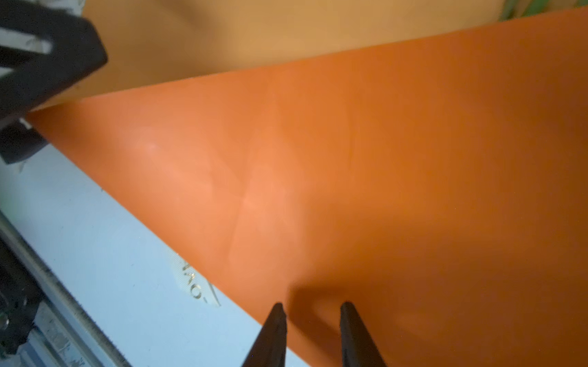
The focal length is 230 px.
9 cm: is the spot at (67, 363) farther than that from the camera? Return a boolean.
True
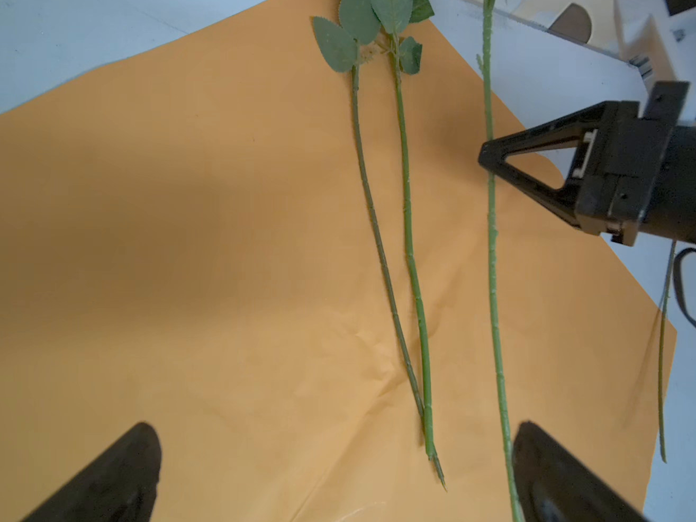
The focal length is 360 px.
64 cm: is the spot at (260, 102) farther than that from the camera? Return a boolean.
False
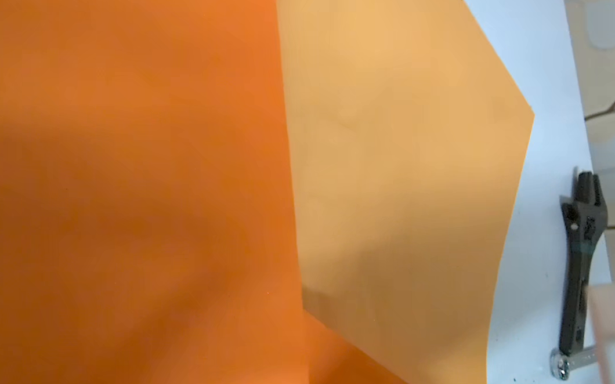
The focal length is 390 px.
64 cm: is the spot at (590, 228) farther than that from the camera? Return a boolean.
False
